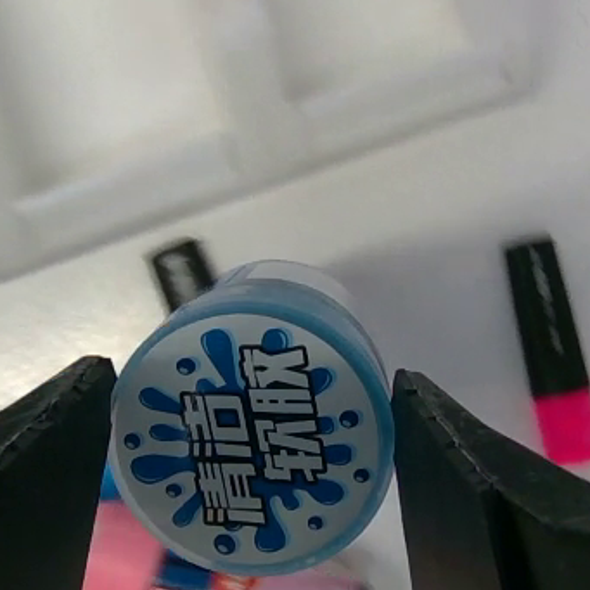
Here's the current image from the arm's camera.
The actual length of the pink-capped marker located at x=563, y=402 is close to 10.3 cm.
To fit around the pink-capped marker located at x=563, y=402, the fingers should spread 2.5 cm.
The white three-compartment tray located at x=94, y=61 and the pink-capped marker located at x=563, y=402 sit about 26.4 cm from each other.
